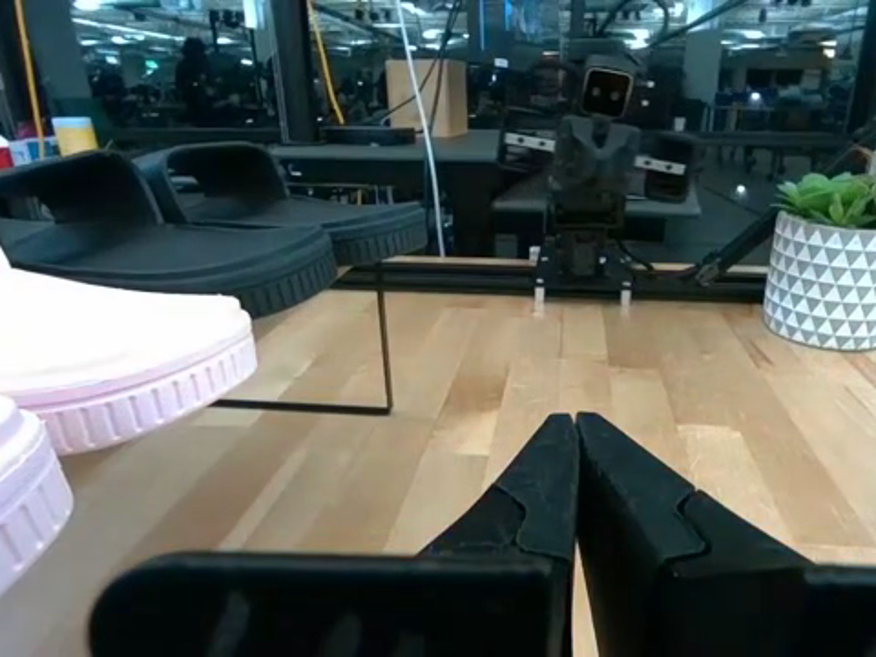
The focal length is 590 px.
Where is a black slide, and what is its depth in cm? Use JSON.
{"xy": [241, 199], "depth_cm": 38.4}
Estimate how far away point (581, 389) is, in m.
0.532
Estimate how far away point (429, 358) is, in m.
0.597
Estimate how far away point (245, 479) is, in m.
0.403
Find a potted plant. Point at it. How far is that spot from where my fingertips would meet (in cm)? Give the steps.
Where the fingertips would meet: at (570, 438), depth ≈ 11.0 cm
Potted plant: at (845, 230), depth ≈ 59.0 cm
Ahead = object depth - fingertip depth = 59.0 - 11.0 = 48.0 cm
Right of the fingertips ≈ 32.1 cm
Down from the fingertips ≈ -12.4 cm
Distance = √(ahead² + right² + down²) = √(48.0² + 32.1² + (-12.4)²) = 59.1 cm
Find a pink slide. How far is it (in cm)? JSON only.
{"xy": [112, 358], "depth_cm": 15.6}
